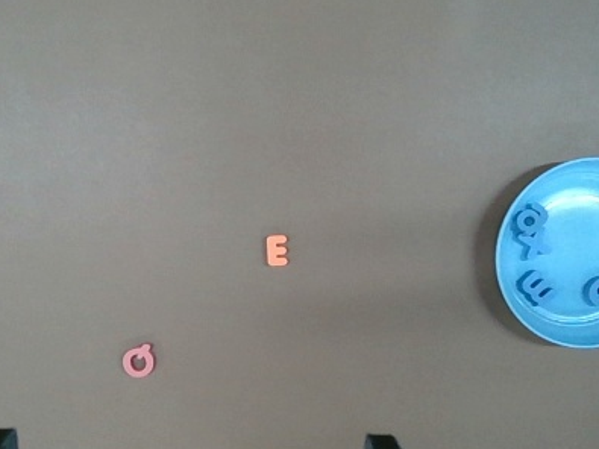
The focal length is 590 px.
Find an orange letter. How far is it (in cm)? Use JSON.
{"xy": [276, 252], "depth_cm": 62.5}
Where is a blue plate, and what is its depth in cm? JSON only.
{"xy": [590, 257], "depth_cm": 62.4}
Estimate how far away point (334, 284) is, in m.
0.630
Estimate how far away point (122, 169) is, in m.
0.619
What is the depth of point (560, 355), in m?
0.638
